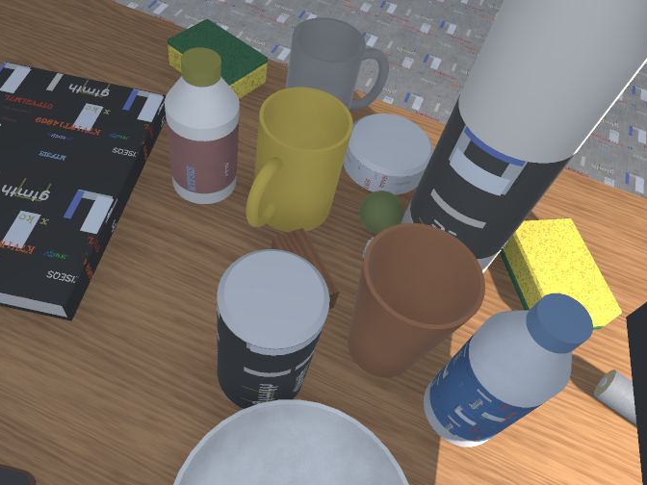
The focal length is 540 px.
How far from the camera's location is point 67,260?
0.408 meters

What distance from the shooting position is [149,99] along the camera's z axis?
522 mm

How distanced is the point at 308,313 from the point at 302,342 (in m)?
0.017

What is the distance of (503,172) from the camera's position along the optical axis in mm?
371

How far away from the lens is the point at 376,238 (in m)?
0.359

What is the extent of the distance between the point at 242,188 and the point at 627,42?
1.063 feet

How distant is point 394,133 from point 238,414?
313 millimetres

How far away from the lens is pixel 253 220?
432mm

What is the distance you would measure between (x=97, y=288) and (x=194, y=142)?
0.464ft

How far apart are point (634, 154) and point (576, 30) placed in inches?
65.26

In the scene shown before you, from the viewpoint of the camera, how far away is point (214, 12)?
182.6cm

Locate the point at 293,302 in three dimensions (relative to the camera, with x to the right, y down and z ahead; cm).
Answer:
(-1.8, 3.5, 30.9)

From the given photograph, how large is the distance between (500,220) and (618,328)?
172 mm

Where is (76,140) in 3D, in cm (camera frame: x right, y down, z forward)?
(-22.5, -9.3, 47.8)

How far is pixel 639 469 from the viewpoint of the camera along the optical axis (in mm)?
416

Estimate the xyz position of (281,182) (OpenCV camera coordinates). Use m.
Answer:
(-0.034, -0.049, 0.437)

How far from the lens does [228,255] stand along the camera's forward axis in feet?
1.521

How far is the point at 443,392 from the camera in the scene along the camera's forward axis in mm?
379
